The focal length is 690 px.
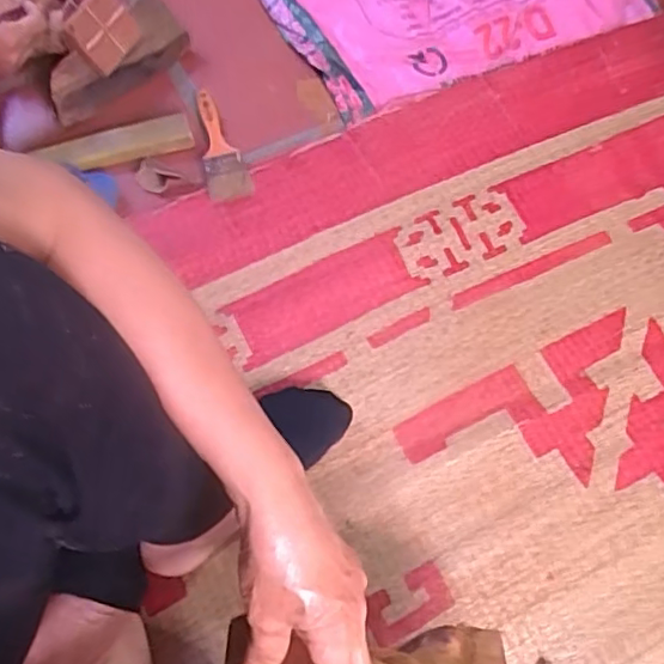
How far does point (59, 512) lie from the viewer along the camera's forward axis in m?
0.275

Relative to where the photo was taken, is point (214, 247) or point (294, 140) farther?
point (294, 140)

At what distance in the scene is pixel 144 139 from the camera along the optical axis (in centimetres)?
78.2

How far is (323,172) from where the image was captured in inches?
30.77

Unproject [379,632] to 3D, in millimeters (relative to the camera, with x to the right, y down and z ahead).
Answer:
(40, 252, 578)

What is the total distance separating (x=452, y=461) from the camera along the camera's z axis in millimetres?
642

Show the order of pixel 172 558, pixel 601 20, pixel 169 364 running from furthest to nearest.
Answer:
pixel 601 20 > pixel 172 558 > pixel 169 364

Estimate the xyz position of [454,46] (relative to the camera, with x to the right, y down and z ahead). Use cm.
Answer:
(14.8, -34.7, 84.8)

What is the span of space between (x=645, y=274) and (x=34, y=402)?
66.6cm

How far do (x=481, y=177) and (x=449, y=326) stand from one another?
18.9cm

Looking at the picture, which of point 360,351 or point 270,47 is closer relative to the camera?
point 360,351

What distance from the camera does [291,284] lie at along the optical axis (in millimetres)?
725

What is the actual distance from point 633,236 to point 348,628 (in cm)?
55.7

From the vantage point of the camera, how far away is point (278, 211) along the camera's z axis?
76.3 cm

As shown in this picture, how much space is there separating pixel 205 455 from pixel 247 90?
62.8 cm

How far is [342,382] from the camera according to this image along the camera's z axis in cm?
67.7

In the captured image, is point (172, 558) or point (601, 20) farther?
point (601, 20)

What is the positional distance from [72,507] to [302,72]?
2.272ft

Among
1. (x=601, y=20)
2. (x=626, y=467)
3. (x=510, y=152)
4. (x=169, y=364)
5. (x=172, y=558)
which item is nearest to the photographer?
(x=169, y=364)

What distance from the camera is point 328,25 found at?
86.4 cm

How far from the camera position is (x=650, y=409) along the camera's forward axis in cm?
66.5

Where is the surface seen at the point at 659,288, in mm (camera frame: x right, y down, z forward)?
(345, -45, 726)

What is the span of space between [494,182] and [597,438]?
0.305m
